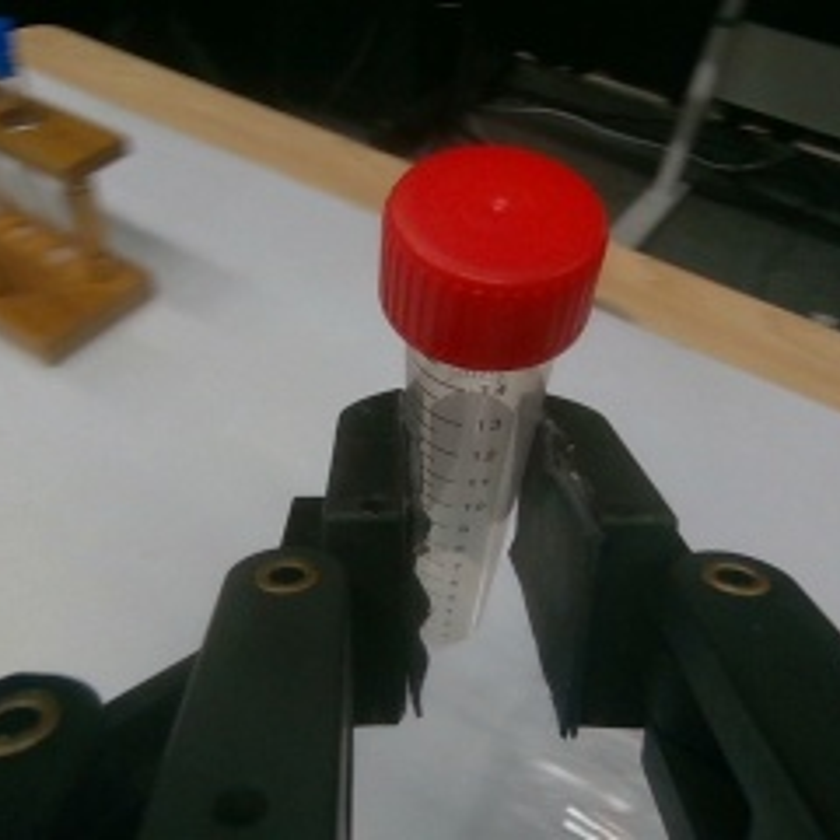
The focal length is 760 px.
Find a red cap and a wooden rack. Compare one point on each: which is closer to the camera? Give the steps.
Red cap: at (491, 218), depth ≈ 5.5 cm
Wooden rack: at (29, 271), depth ≈ 36.5 cm
Compare the depths: 5.5 < 36.5
Closer to the camera: red cap
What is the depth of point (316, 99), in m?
1.580
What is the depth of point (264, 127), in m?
0.554
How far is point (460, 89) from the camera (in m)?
1.676
